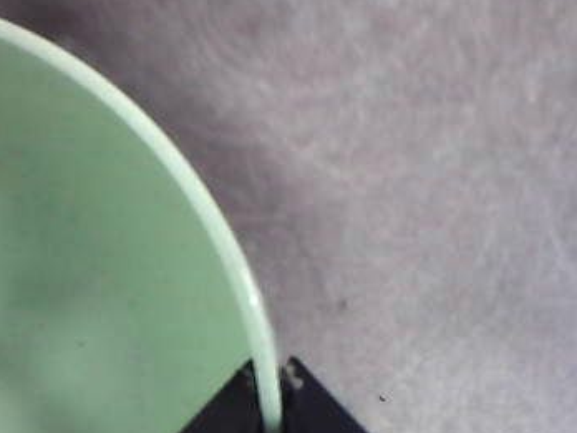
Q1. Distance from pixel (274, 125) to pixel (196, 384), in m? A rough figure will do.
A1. approximately 0.09 metres

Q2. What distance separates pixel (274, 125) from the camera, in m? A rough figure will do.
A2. approximately 0.22 metres

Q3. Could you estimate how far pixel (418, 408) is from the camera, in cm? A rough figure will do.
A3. approximately 21 centimetres

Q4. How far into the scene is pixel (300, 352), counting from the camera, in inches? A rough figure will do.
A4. approximately 8 inches

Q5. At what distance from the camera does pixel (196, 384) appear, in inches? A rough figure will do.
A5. approximately 6 inches

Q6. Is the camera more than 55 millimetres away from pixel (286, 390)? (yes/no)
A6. yes

